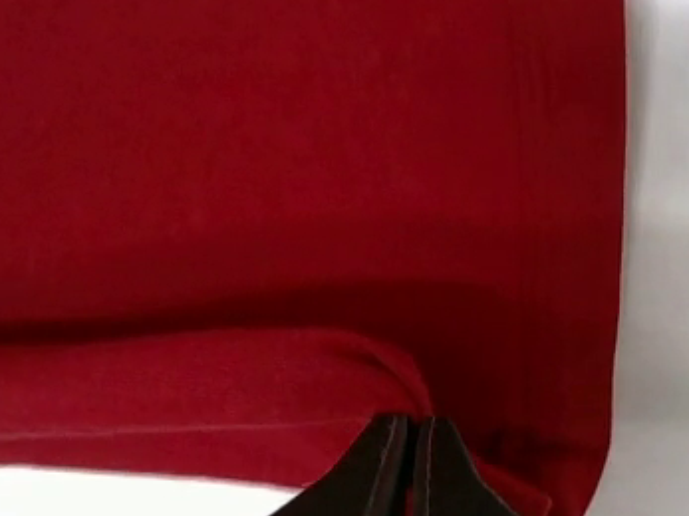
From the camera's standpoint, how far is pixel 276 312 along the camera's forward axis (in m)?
0.222

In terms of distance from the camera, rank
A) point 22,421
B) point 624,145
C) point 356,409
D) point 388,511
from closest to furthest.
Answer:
point 388,511
point 624,145
point 356,409
point 22,421

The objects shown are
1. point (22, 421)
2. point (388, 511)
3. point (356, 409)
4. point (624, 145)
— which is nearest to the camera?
point (388, 511)

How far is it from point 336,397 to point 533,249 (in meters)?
0.068

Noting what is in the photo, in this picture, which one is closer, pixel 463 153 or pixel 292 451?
pixel 463 153

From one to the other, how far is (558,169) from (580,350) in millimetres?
49

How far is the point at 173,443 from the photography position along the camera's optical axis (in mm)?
254

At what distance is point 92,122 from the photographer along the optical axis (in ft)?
0.723

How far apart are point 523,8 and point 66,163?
129mm

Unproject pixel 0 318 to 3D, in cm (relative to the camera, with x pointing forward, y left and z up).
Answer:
(25.2, 10.5, -1.9)

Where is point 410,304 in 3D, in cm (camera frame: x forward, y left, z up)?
(20.9, -1.8, -1.3)

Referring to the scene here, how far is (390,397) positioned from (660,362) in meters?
0.073

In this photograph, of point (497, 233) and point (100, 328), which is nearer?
point (497, 233)

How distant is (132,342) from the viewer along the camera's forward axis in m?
0.237

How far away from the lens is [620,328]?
19.9 centimetres

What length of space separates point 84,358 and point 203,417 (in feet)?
0.139

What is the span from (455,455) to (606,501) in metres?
0.127

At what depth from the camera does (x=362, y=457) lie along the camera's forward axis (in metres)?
0.114

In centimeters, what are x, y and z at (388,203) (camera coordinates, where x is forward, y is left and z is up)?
(20.4, -1.2, 1.4)

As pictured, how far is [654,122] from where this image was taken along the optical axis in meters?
0.173

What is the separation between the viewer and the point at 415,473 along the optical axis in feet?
0.352

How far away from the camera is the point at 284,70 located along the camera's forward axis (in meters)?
0.202
